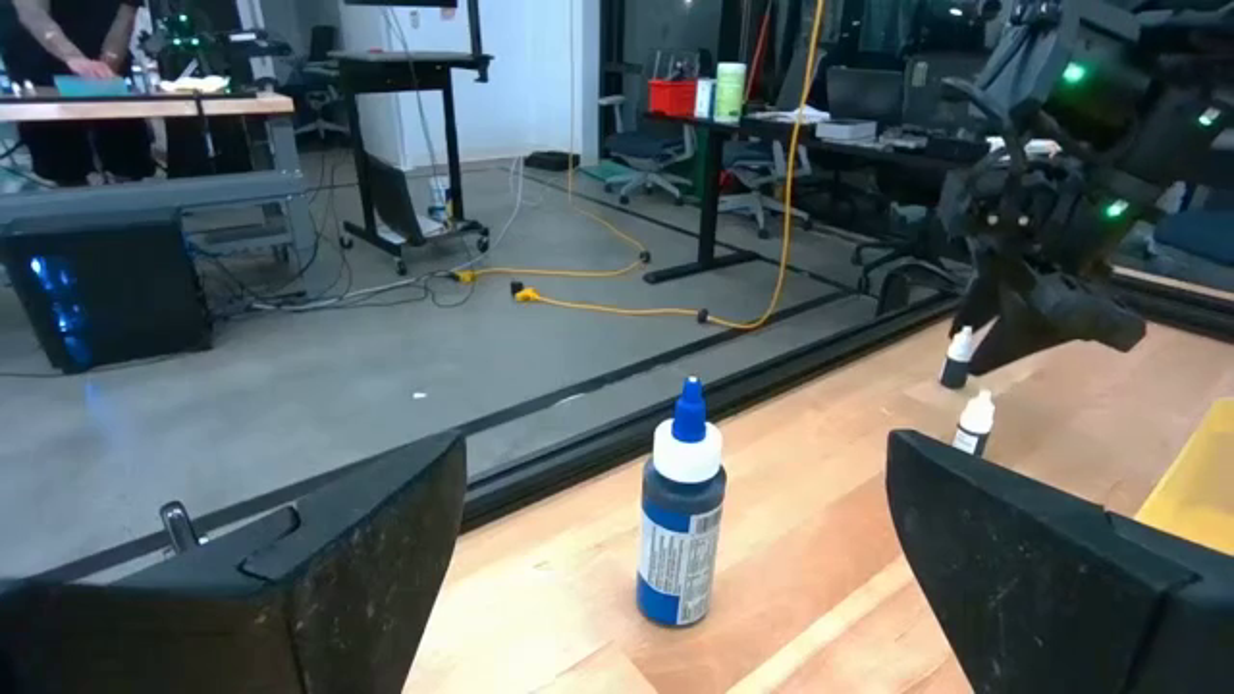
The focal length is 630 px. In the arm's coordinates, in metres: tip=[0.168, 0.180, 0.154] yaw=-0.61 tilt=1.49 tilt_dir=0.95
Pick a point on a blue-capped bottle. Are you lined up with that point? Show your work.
Blue-capped bottle: at (683, 473)
Going straight down, the gripper lands: below the image
Gap right in the image: about 0.018 m
Gap up in the image: about 0.110 m
Image right, in the arm's axes = (cos(yaw), sin(yaw)) = (cos(-0.61), sin(-0.61)) = (0.820, -0.573)
Image up, in the arm's axes = (-sin(yaw), cos(yaw)) = (0.573, 0.820)
Move = gap right * image right + gap up * image up = 0.018 * (0.820, -0.573) + 0.110 * (0.573, 0.820) = (0.078, 0.080) m
Target = tip + move = (0.168, 0.180) + (0.078, 0.080) = (0.246, 0.260) m
Distance to move = sqrt(0.078^2 + 0.080^2) = 0.112 m
Lined up (within 0.02 m)? 0.112 >= 0.02, so no
